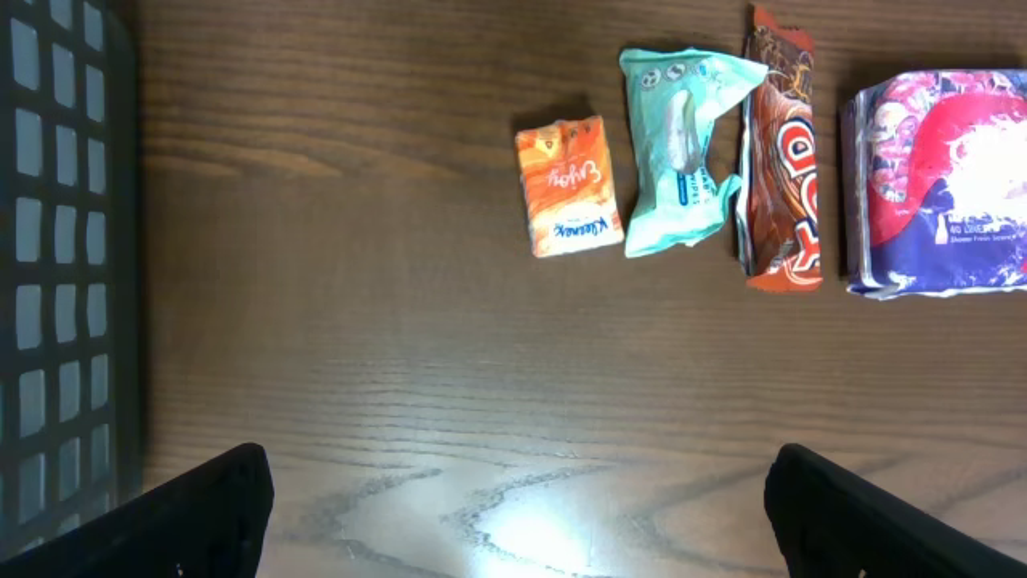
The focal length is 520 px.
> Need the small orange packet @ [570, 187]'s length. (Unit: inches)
Roughly 3.0in.
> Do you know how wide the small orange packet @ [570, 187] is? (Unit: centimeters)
Probably around 5.1cm.
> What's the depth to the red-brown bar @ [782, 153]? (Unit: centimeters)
The depth is 29.6cm.
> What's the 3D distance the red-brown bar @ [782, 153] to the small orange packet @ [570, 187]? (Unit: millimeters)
About 124mm apart.
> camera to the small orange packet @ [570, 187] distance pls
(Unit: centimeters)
Maybe 29.1cm.
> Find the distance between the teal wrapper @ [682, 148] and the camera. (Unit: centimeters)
Around 28.7cm.
